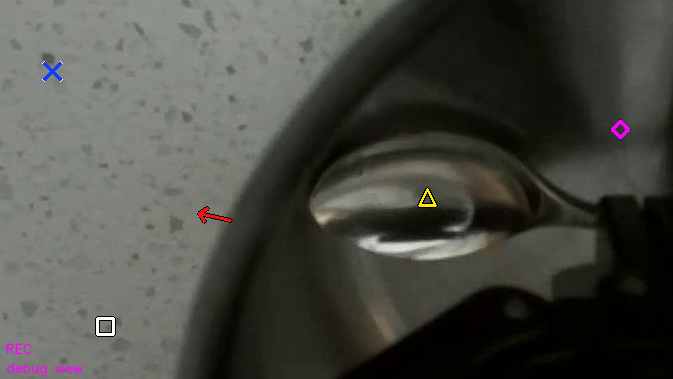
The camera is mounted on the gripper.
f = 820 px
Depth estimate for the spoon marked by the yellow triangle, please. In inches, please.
7.4 inches.

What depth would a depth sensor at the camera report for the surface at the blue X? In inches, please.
7.8 inches, roughly.

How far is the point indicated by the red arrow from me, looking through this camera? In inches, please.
The depth is 8.3 inches.

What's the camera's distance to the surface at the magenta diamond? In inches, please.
The surface at the magenta diamond sits about 7.6 inches away.

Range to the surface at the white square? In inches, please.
Somewhere near 8.9 inches.

